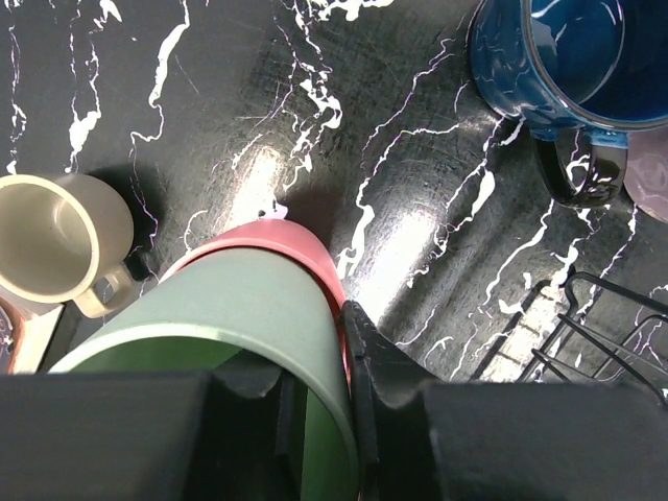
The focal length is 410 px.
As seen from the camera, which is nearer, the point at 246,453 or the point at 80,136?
the point at 246,453

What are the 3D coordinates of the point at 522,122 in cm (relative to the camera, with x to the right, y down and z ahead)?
(10.5, -7.4, 22.7)

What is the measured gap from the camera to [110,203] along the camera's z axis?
22.4cm

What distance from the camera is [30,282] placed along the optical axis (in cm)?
21.7

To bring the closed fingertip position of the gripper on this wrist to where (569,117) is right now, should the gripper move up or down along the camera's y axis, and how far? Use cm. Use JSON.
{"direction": "up", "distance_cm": 7.2}

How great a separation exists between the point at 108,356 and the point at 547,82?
0.166 metres

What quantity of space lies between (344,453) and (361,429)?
35 millimetres

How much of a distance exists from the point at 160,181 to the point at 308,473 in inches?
7.67

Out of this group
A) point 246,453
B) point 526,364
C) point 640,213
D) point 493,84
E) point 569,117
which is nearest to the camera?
point 246,453

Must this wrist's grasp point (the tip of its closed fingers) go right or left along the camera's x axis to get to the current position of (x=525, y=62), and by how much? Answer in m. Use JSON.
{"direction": "right", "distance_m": 0.072}

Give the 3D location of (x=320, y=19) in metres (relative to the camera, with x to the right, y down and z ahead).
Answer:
(-0.008, -0.127, 0.219)

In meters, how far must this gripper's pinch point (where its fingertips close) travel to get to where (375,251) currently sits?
0.109

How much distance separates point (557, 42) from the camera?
21.6cm

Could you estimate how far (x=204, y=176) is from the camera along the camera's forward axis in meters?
0.244

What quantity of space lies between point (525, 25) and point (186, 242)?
0.691 feet

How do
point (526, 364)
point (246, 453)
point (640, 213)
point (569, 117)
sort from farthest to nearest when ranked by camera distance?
point (526, 364) > point (640, 213) > point (569, 117) > point (246, 453)

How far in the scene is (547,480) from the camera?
0.029 m

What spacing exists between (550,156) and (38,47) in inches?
11.32

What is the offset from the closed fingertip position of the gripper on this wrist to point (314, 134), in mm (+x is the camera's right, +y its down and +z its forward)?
(-10, -89, 86)

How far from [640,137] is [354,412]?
0.241 metres

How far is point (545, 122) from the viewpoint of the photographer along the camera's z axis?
0.620ft

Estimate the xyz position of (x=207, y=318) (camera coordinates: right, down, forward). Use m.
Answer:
(-0.026, 0.013, 0.083)

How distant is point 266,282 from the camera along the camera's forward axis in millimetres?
110

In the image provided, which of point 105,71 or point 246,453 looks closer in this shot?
point 246,453

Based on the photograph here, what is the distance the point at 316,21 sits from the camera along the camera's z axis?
219mm

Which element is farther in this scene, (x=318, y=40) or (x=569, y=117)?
(x=318, y=40)

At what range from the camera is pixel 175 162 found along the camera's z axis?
24.3 centimetres
